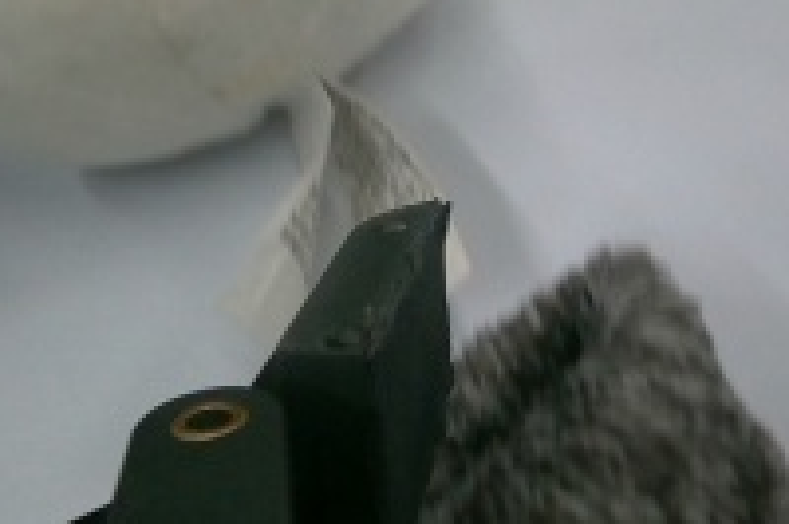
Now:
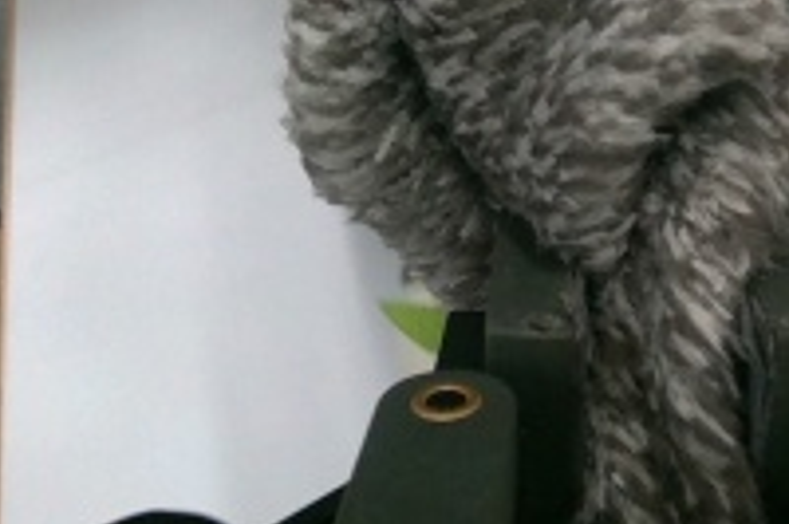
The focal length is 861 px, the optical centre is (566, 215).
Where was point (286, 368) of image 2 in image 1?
out of view
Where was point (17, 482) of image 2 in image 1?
out of view
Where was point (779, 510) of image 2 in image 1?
moved
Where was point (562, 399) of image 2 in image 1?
on the gripper
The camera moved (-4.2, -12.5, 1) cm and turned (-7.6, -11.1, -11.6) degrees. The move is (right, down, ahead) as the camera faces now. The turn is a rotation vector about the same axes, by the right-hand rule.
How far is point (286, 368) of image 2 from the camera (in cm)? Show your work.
Match in image 1: out of view, so can't triangulate
Depth ≈ 24.3 cm
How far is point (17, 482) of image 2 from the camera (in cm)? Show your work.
Match in image 1: out of view, so can't triangulate
Depth ≈ 24.3 cm
